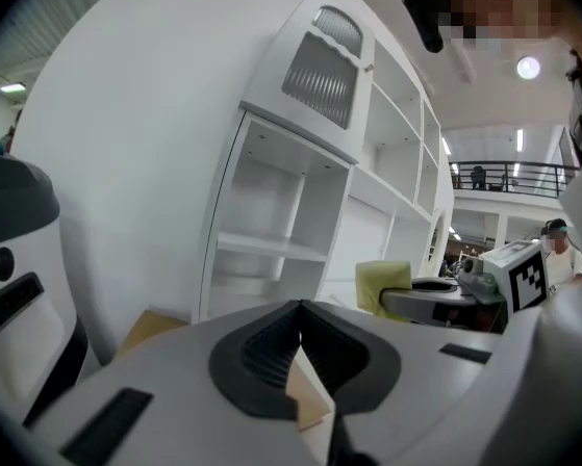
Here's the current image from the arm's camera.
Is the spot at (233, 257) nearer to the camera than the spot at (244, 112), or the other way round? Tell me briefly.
It looks like the spot at (244, 112) is nearer.
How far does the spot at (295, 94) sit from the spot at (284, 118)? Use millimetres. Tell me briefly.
It comes to 69mm.
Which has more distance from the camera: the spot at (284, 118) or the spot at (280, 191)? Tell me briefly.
Probably the spot at (280, 191).
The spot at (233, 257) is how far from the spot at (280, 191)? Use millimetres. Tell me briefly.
Around 291mm.
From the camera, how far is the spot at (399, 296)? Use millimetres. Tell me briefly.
Looks like 143mm.
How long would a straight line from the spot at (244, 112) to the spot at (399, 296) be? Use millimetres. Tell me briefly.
Just about 367mm.
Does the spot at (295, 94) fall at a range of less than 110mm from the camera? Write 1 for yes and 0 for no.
0
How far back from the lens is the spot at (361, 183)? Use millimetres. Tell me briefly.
About 488mm from the camera.
